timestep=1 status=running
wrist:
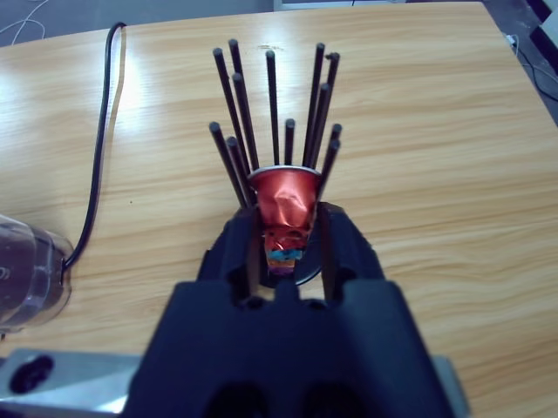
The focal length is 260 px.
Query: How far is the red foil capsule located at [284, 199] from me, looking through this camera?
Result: approx. 12.0cm
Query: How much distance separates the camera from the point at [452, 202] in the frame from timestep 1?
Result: approx. 29.8cm
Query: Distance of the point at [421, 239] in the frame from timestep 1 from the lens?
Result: approx. 28.3cm
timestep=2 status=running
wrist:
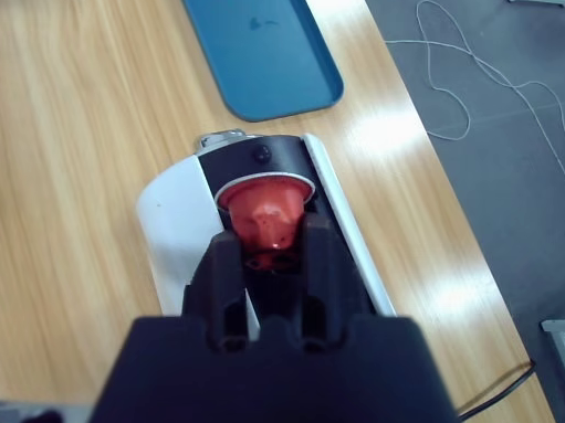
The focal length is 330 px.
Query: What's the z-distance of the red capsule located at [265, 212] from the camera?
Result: approx. 11.9cm
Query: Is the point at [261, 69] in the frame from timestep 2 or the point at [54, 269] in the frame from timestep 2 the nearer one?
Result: the point at [54, 269] in the frame from timestep 2
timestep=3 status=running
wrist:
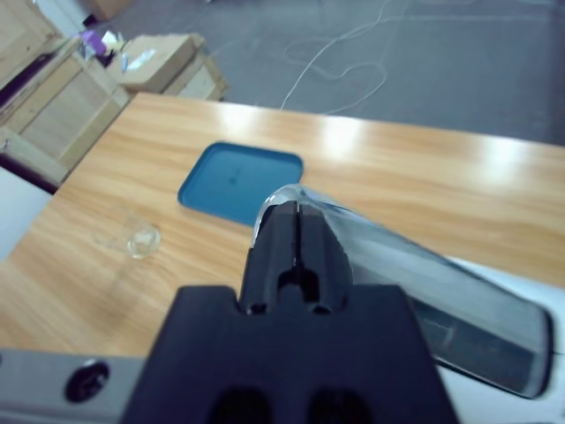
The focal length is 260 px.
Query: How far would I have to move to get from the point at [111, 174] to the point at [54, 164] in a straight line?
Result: approx. 40.1cm
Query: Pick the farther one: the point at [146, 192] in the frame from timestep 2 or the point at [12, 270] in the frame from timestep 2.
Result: the point at [12, 270] in the frame from timestep 2
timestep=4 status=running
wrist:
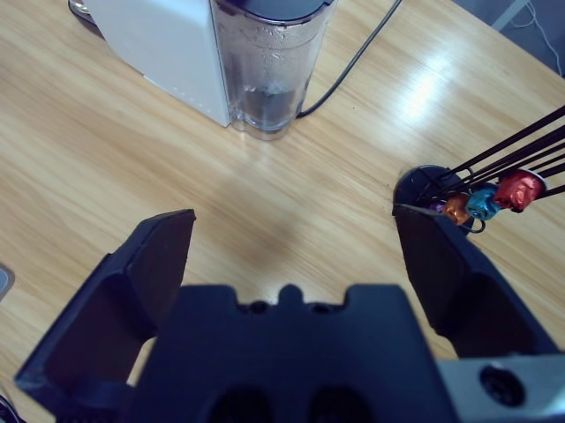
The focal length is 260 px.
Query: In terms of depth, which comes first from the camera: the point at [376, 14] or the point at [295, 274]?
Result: the point at [295, 274]
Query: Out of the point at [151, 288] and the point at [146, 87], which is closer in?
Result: the point at [151, 288]
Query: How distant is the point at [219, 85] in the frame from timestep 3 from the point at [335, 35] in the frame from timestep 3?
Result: approx. 115.1cm
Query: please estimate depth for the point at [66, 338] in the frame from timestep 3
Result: approx. 44.9cm
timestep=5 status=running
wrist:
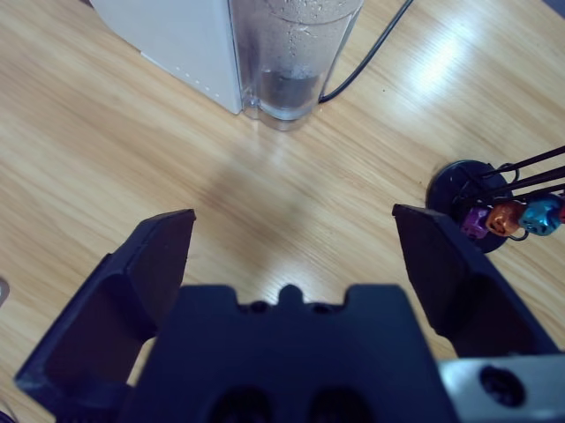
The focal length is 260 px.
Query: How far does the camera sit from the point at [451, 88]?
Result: approx. 32.3cm
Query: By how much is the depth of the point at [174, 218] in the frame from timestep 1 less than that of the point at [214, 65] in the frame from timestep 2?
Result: 12.0cm
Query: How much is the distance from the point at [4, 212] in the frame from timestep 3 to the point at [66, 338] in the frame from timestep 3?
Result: approx. 52.2cm
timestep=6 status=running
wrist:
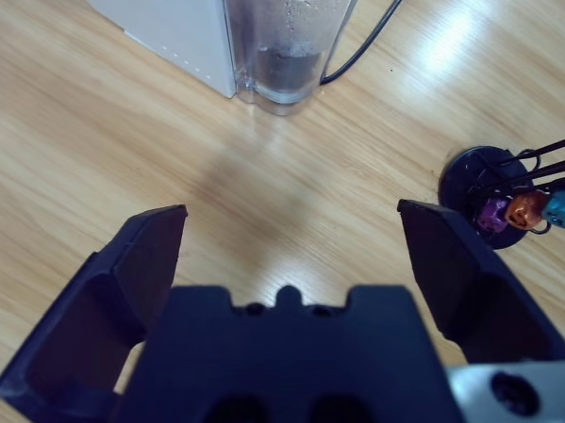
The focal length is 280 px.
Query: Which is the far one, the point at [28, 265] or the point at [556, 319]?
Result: the point at [556, 319]
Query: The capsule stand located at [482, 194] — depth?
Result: approx. 27.3cm
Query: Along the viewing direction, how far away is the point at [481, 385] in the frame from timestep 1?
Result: approx. 23.9cm
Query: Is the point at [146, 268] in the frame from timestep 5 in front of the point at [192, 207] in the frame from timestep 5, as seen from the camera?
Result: yep
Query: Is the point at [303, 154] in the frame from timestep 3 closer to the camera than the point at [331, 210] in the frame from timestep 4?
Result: nope
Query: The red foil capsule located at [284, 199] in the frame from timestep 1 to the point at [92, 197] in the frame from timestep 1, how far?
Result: approx. 26.5cm
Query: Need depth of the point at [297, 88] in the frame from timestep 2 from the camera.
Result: approx. 43.3cm
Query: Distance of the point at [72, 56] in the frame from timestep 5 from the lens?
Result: approx. 27.2cm
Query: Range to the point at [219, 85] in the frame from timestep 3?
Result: approx. 135.6cm
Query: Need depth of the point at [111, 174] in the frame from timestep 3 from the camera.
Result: approx. 62.0cm
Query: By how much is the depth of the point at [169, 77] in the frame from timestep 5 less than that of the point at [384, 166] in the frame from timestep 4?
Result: 6.9cm
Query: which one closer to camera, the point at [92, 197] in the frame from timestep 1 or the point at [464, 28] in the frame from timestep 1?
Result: the point at [92, 197] in the frame from timestep 1
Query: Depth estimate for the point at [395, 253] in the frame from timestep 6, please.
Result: approx. 28.1cm
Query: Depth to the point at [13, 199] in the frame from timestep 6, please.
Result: approx. 25.3cm
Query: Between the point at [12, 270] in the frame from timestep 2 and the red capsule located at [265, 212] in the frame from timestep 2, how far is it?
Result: approx. 27.6cm
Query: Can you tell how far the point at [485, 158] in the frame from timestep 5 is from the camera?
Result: approx. 31.9cm
